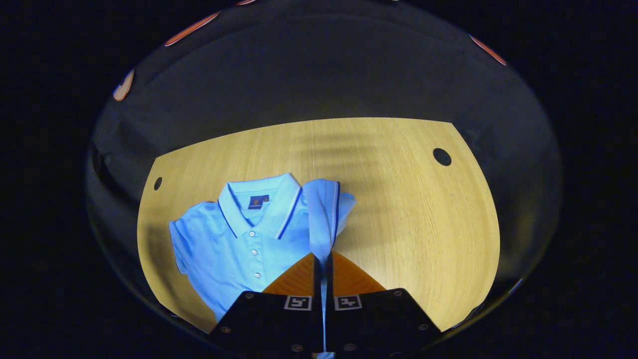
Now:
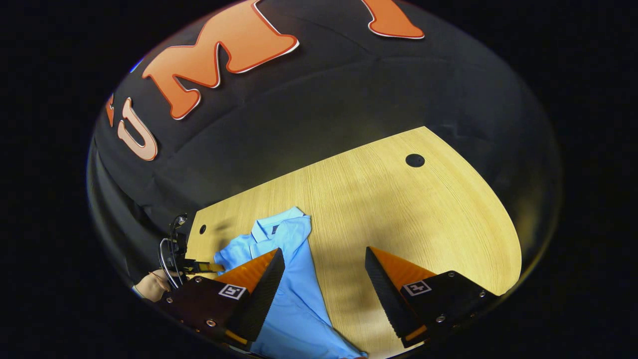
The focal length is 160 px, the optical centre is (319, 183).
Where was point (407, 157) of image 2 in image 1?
[435, 151]
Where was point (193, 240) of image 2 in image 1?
[146, 198]
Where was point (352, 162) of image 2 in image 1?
[372, 133]
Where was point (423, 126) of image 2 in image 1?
[451, 123]
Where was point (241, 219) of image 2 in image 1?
[206, 177]
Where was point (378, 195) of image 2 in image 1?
[402, 185]
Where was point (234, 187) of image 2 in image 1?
[205, 132]
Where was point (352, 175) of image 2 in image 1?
[371, 150]
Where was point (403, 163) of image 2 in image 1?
[431, 155]
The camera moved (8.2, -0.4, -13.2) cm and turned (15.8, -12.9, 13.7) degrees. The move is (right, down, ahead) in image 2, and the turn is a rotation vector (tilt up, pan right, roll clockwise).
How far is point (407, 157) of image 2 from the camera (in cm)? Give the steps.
In image 1: (435, 151)
Lens distortion: too large to triangulate
Depth ≈ 39.8 cm
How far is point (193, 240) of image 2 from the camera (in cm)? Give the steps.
In image 1: (146, 198)
Lens distortion: too large to triangulate
Depth ≈ 54.4 cm
